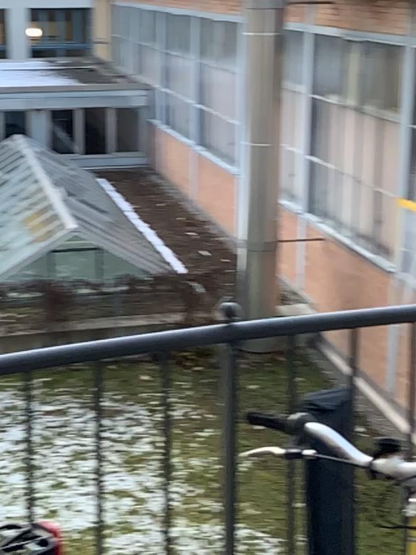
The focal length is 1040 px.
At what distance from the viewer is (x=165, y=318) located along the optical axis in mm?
1832

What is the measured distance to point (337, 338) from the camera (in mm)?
1971

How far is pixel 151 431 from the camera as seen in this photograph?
1.86 meters

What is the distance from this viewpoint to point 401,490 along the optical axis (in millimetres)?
1853

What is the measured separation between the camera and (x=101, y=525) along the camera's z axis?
184cm

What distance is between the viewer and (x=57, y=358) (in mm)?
1738
